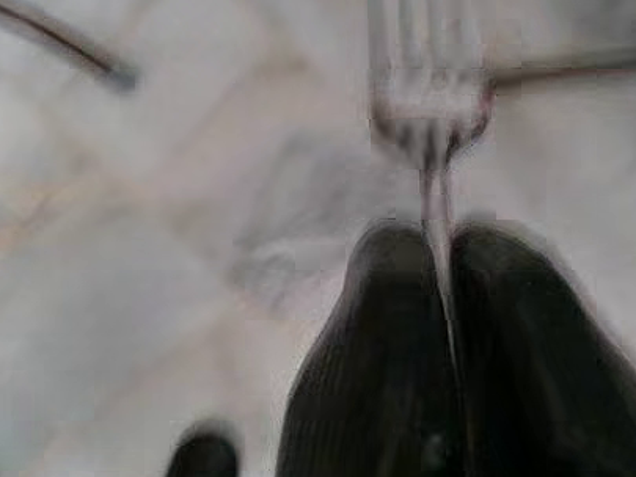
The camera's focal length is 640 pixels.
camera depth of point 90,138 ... 0.697 meters
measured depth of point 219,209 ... 0.683 meters
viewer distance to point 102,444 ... 0.621 meters
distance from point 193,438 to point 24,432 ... 0.162 meters
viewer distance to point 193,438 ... 0.623 meters
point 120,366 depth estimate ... 0.639 meters
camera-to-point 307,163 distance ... 0.700 meters
